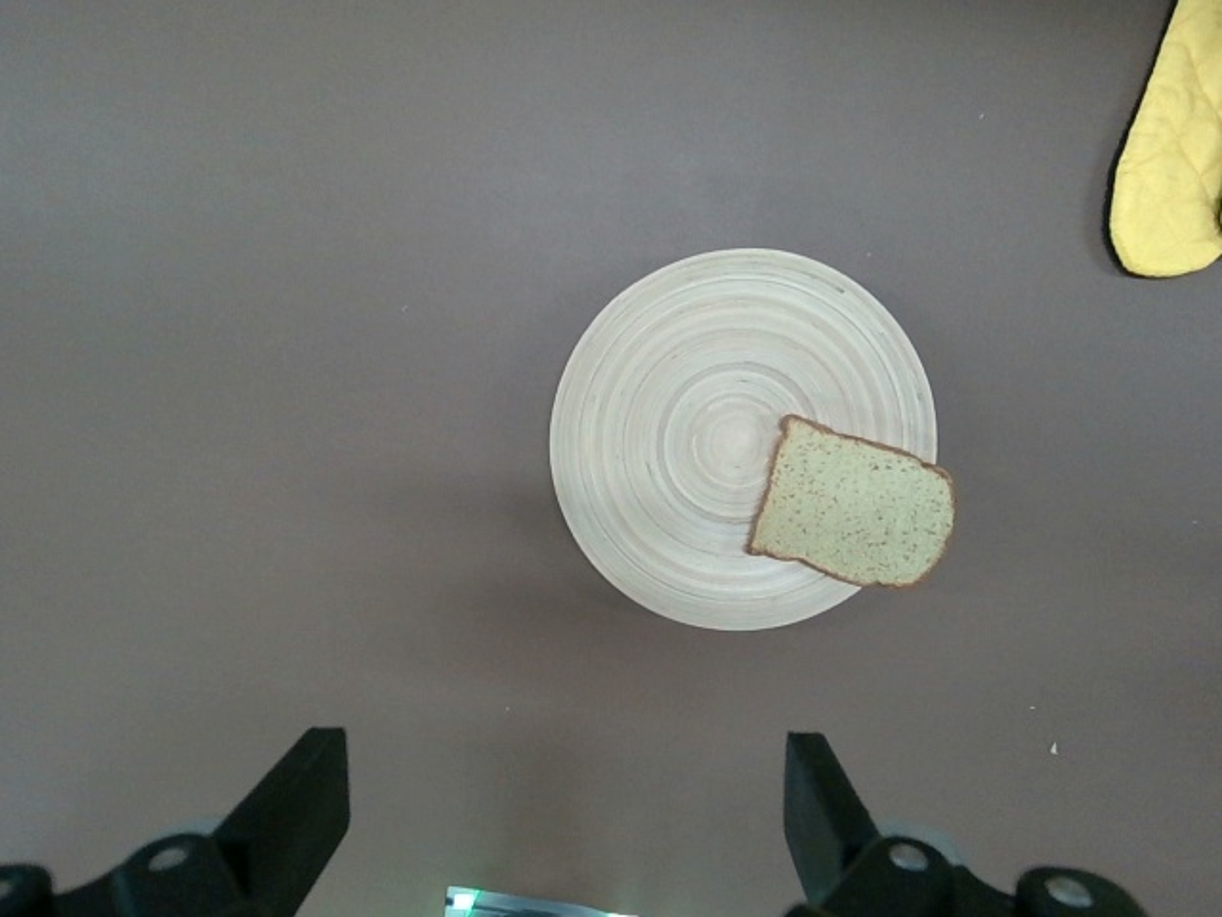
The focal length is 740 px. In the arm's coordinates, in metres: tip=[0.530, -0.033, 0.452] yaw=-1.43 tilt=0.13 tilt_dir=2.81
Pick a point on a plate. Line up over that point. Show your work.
Plate: pixel (669, 438)
Going straight down, the gripper lands at: (637, 430)
Error right in the image ≈ 0.025 m
Error up in the image ≈ -0.008 m
Image right, in the arm's axes = (cos(yaw), sin(yaw)) = (cos(-1.43), sin(-1.43)) = (0.140, -0.990)
Image up, in the arm's axes = (-sin(yaw), cos(yaw)) = (0.990, 0.140)
Move = error right × image right + error up × image up = 0.025 × (0.140, -0.990) + (-0.008) × (0.990, 0.140) = (-0.004, -0.026) m
Target = tip + move = (0.530, -0.033) + (-0.004, -0.026) = (0.526, -0.059) m
Distance to move = √((-0.004)² + (-0.026)²) = 0.026 m
Lined up to begin with (within 0.02 m)? 0.026 ≥ 0.02, so no
